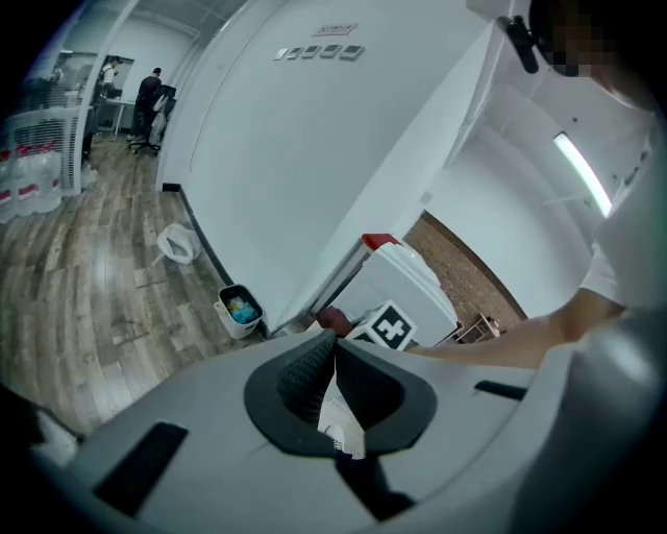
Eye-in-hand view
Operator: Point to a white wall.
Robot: (292, 155)
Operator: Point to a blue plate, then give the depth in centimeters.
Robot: I don't see a blue plate.
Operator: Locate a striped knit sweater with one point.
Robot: I don't see a striped knit sweater.
